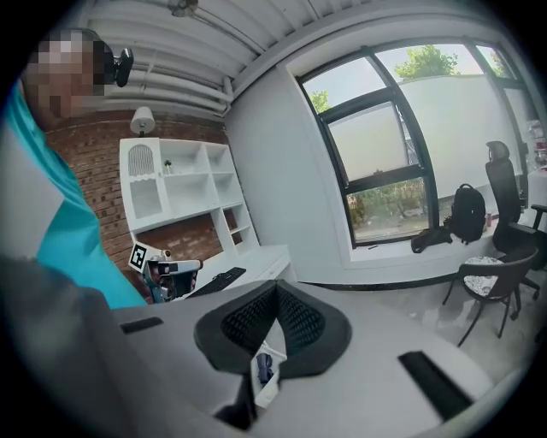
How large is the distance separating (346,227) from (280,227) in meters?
0.73

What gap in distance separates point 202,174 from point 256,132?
2.793 ft

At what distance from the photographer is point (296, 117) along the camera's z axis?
3.549 feet

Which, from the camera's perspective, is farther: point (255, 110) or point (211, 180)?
point (255, 110)

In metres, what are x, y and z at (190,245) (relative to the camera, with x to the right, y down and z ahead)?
(-0.814, 0.262, 1.071)

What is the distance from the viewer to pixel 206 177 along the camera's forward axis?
3.540 ft

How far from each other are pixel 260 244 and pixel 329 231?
0.99 metres

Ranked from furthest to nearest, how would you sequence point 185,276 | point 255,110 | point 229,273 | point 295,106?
1. point 255,110
2. point 295,106
3. point 229,273
4. point 185,276

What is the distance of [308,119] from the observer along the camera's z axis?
1.03 meters

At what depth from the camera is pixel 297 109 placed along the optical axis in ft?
3.44

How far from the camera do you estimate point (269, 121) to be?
1.24m

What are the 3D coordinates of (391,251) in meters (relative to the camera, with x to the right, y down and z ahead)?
(1.119, 0.328, 0.985)

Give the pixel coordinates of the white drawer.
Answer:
[272, 391]

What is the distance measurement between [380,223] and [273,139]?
1496mm

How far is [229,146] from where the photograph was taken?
1.67m

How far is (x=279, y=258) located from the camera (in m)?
1.04

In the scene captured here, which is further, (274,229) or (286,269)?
(274,229)

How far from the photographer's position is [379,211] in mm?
1182

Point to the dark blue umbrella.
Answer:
(263, 368)
